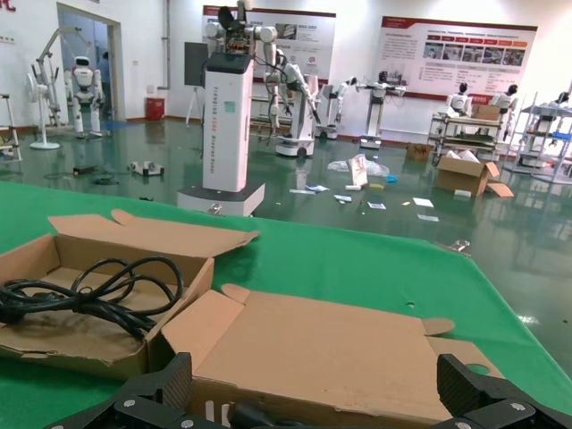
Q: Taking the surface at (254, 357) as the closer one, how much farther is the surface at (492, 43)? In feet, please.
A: 19 feet
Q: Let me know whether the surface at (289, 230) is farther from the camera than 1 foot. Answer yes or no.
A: yes
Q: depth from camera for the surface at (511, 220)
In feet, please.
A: 12 feet
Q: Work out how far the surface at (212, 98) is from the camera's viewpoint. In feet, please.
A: 8 feet
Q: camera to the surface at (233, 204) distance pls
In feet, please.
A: 8 feet
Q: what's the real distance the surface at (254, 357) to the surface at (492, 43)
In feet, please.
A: 24 feet
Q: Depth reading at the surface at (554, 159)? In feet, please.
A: 19 feet
